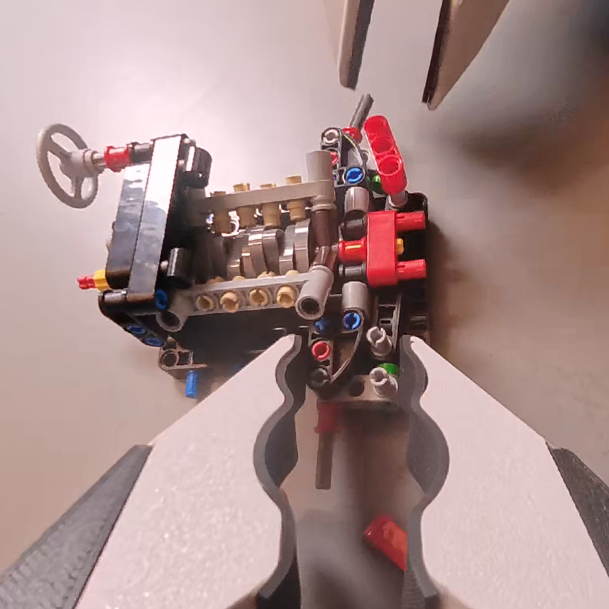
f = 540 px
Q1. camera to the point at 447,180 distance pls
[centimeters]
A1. 19.3cm

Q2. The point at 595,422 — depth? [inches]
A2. 5.5in

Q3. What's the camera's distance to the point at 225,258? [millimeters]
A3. 169mm

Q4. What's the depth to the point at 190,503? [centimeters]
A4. 8.1cm

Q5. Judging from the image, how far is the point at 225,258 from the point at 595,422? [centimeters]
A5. 11.7cm

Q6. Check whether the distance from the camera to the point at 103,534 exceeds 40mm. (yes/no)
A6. yes

